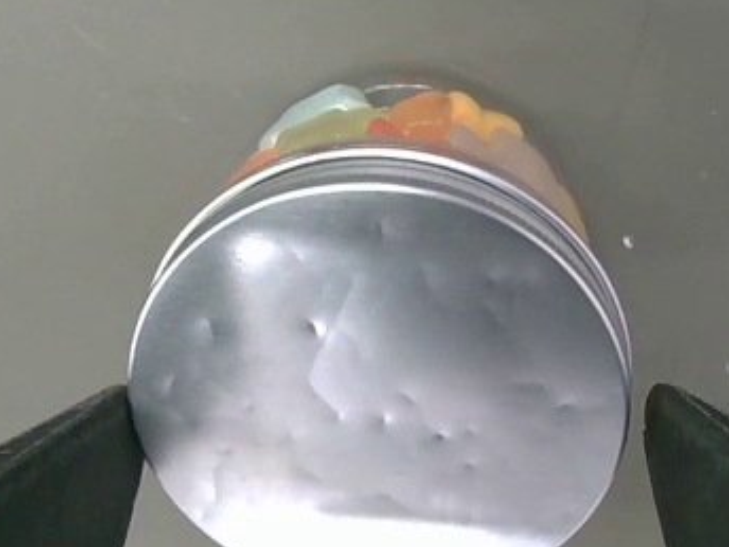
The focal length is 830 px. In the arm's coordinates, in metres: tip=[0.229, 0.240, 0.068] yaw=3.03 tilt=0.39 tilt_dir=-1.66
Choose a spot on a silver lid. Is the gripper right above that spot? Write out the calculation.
Silver lid: pixel (384, 391)
Going straight down, the gripper lands at: (394, 403)
Error right in the image ≈ -0.001 m
Error up in the image ≈ 0.011 m
Image right, in the arm's axes = (cos(yaw), sin(yaw)) = (cos(3.03), sin(3.03)) = (-0.994, 0.111)
Image up, in the arm's axes = (-sin(yaw), cos(yaw)) = (-0.111, -0.994)
Move = error right * image right + error up * image up = -0.001 * (-0.994, 0.111) + 0.011 * (-0.111, -0.994) = (0.000, -0.011) m
Target = tip + move = (0.229, 0.240) + (0.000, -0.011) = (0.229, 0.229) m
Distance to move = sqrt(0.000^2 + (-0.011)^2) = 0.011 m
Lined up (within 0.02 m)? 0.011 < 0.02, so yes
